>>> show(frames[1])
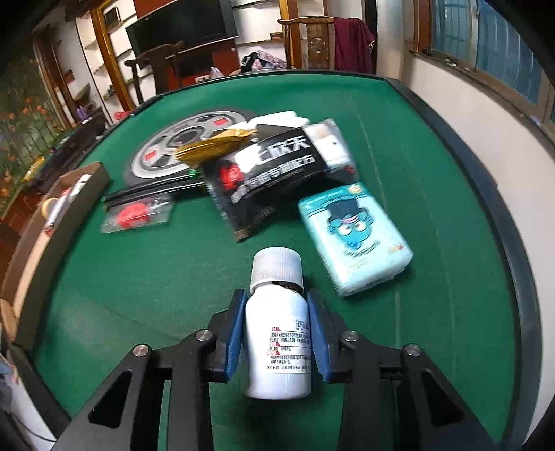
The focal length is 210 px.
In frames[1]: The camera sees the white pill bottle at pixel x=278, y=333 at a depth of 8.5 centimeters.
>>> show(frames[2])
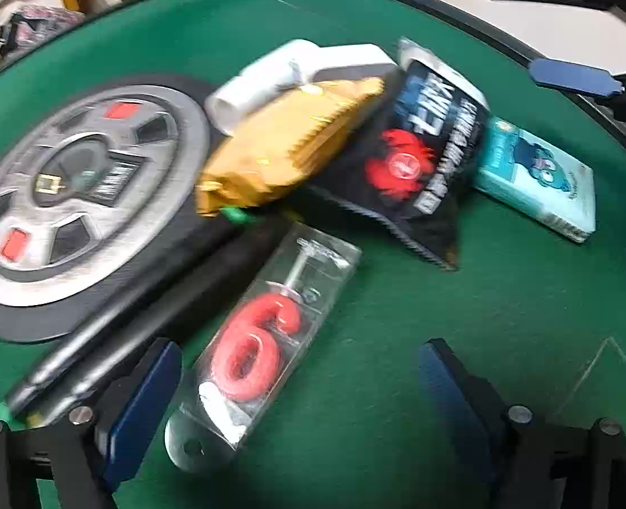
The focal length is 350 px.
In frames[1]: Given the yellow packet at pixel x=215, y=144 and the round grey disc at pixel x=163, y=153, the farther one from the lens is the round grey disc.
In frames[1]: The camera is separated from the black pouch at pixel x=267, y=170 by 14.0 centimeters.
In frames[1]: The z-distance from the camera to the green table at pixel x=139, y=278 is 14.5 centimeters.
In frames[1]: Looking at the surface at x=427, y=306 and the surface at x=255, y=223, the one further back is the surface at x=255, y=223.
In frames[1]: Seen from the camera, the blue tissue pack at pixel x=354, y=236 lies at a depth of 12.1 centimeters.
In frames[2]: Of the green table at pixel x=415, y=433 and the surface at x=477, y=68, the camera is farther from the surface at x=477, y=68.
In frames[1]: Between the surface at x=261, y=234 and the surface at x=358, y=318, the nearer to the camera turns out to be the surface at x=358, y=318.
